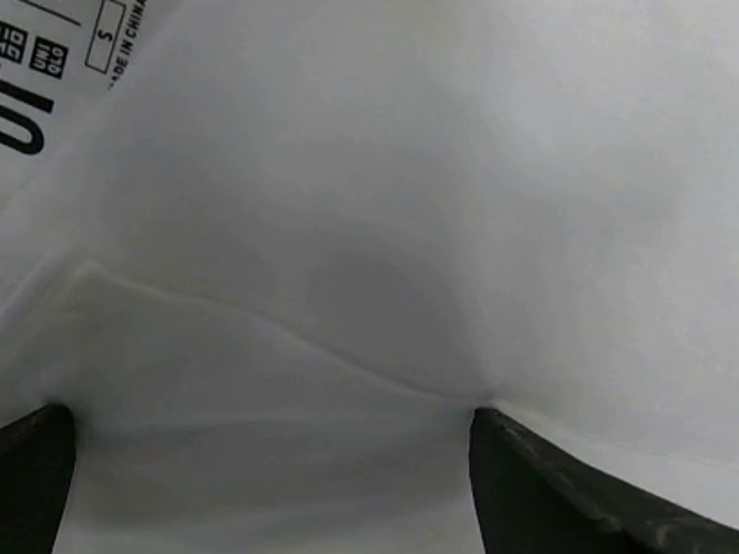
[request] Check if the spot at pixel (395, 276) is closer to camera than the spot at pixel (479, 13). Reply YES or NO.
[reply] NO
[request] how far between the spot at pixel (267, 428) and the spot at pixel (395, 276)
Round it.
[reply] approximately 4 cm
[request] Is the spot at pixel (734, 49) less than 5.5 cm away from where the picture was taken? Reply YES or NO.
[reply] NO
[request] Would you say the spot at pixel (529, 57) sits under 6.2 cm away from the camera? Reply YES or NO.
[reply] NO
